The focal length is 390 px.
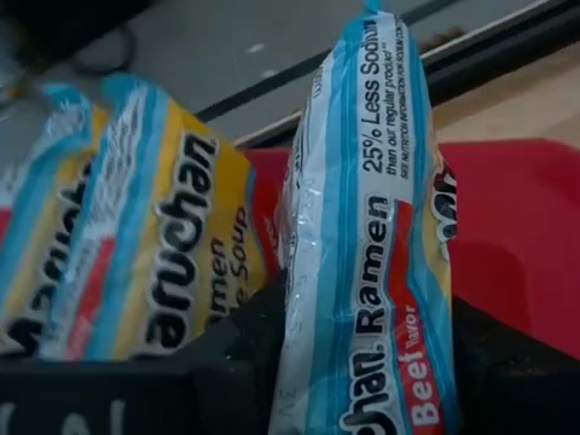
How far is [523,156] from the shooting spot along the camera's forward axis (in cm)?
19.0

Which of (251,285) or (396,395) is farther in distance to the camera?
(251,285)

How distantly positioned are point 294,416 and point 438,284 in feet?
0.116

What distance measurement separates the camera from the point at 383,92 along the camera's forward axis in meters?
0.082

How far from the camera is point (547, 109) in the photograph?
0.197 meters

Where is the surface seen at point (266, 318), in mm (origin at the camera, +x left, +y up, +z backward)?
(4, -19, -74)

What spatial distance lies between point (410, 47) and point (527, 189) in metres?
0.130

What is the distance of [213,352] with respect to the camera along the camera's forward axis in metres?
0.063

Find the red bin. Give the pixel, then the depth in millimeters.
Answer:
[529, 242], 170 millimeters

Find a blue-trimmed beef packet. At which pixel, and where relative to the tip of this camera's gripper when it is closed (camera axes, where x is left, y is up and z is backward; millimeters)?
[372, 230], offset (2, 18, 37)

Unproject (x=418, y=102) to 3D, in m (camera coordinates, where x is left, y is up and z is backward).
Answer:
(-0.028, 0.025, -0.085)

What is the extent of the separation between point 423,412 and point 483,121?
18.5 centimetres

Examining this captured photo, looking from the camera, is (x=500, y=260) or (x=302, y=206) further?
(x=500, y=260)

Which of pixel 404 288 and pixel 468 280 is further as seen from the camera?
pixel 468 280

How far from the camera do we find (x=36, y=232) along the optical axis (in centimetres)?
14.3

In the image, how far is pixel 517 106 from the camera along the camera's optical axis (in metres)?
0.202

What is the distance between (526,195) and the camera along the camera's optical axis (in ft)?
0.595

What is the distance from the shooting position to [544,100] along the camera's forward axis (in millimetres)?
199

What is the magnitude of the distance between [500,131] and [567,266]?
7.8 cm
